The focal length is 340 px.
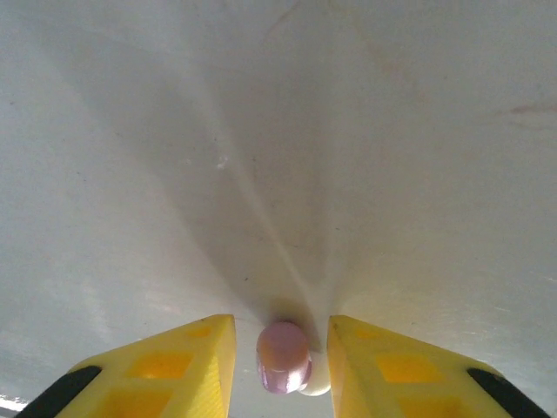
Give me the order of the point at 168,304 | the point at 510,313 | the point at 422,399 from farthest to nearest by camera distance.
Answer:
the point at 168,304
the point at 510,313
the point at 422,399

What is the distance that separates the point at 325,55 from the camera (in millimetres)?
57

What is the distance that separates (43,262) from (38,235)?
0.013 metres

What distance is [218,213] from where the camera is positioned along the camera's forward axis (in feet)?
0.270

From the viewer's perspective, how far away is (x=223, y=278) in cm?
9.5

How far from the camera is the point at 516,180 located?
6.1 centimetres

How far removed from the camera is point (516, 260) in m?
0.070

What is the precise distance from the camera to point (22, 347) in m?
0.154

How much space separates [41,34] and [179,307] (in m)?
0.079

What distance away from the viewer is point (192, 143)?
73 mm

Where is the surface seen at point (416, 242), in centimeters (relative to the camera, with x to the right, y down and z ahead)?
(3.0, 0.7, 7.4)

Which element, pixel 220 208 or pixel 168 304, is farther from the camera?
pixel 168 304

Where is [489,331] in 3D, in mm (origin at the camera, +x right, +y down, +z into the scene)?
(52, 30, 83)

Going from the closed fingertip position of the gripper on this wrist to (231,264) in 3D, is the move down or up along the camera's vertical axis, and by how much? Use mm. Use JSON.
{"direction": "up", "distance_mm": 19}

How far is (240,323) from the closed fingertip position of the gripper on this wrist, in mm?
17

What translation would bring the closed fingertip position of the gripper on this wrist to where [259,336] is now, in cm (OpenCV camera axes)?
(-0.6, 0.2, 0.2)

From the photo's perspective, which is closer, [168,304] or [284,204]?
[284,204]

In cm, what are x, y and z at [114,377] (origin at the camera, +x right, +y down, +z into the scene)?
(-2.9, 3.0, 6.1)

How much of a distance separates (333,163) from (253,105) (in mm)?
19

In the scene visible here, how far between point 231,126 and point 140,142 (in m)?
0.022

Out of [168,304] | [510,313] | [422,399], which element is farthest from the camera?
[168,304]

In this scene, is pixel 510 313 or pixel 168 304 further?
pixel 168 304

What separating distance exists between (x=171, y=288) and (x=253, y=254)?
3.3cm

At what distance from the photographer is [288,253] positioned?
0.084m

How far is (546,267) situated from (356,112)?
51 millimetres

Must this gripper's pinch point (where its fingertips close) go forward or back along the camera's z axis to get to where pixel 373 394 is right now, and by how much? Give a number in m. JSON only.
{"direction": "back", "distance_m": 0.037}

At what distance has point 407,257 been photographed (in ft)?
0.250
